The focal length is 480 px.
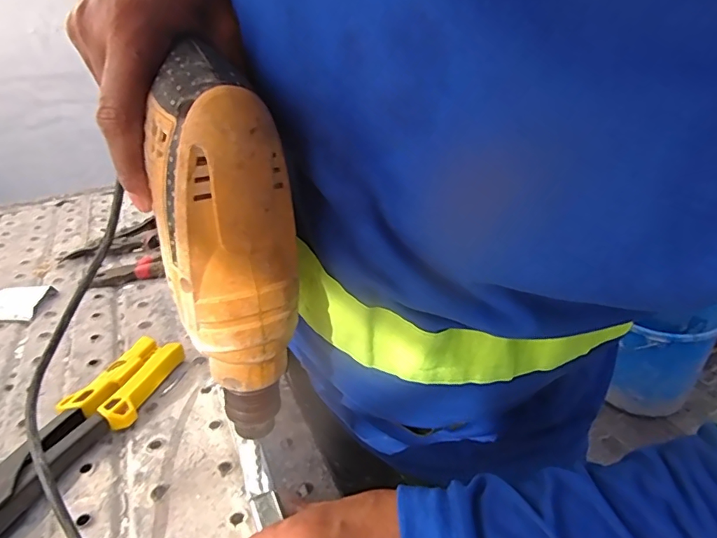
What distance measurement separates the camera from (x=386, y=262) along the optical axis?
237 millimetres

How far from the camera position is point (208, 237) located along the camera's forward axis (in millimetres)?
214

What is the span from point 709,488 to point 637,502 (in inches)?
1.35

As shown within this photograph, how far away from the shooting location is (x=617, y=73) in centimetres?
13.6

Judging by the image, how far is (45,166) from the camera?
1.31m

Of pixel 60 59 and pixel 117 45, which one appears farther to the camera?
pixel 60 59

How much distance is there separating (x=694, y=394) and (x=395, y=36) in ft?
5.92

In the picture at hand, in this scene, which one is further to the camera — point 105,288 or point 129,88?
point 105,288

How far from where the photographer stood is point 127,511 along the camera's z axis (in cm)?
36.5

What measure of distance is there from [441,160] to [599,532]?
204 millimetres

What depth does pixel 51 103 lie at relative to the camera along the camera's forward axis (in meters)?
1.28

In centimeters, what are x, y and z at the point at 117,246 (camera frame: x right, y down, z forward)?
(-37.7, -3.6, 75.8)

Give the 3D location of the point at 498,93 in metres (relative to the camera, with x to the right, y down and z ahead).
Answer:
(0.046, -0.057, 0.155)

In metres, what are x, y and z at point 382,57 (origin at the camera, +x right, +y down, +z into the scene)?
(0.009, -0.078, 0.177)

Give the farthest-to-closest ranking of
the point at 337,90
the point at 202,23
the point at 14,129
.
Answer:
1. the point at 14,129
2. the point at 202,23
3. the point at 337,90

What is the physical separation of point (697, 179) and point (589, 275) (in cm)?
5.2

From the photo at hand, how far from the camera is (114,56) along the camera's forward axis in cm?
21.3

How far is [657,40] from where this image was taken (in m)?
0.13

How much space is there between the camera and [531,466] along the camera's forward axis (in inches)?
16.04

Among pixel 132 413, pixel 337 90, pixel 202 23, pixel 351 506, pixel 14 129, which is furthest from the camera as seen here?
pixel 14 129

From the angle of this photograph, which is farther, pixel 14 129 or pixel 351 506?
pixel 14 129

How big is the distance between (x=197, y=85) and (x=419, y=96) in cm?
9.8

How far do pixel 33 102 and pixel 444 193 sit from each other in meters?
1.43
